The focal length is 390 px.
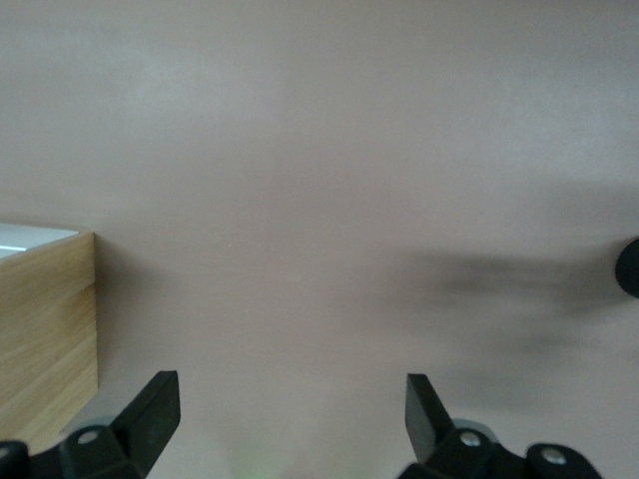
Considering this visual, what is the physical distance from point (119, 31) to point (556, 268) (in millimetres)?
674

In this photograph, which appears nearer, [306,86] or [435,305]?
[306,86]

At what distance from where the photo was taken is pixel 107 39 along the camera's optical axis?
1.614ft

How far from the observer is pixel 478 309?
56.7cm

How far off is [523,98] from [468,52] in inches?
3.69

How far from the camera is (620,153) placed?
510mm

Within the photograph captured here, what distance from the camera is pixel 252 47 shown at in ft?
1.610

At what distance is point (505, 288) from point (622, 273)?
0.159m

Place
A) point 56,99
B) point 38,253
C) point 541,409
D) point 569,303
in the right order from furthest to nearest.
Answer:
point 541,409 → point 569,303 → point 56,99 → point 38,253

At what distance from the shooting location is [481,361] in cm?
58.6

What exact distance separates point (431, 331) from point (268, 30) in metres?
0.474

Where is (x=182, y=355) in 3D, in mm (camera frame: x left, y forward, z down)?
(215, 593, 177)

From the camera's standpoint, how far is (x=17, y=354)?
427 millimetres

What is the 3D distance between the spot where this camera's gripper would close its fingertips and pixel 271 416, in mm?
509

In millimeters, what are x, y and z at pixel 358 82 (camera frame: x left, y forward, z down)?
(-48, 497, -205)

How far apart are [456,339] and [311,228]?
27.7cm

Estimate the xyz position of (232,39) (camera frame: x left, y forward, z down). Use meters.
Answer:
(0.115, 0.489, -0.258)

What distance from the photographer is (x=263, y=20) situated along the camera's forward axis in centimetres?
48.3

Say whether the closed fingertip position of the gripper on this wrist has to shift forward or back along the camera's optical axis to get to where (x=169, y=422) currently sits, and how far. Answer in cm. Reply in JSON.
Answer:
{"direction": "back", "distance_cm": 1.8}

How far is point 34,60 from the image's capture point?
1.636ft

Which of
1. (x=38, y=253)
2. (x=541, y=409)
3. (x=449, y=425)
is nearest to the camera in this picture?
(x=449, y=425)

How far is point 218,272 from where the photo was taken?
561 mm

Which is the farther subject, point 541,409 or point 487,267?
point 541,409

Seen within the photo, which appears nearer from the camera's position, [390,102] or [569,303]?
[390,102]

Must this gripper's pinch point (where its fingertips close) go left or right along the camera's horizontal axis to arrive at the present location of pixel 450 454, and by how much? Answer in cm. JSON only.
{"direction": "right", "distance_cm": 4.5}

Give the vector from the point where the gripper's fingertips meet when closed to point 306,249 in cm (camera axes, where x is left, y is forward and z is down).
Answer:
(1.2, 38.8, -4.7)

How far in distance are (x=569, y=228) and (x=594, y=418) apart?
317 millimetres
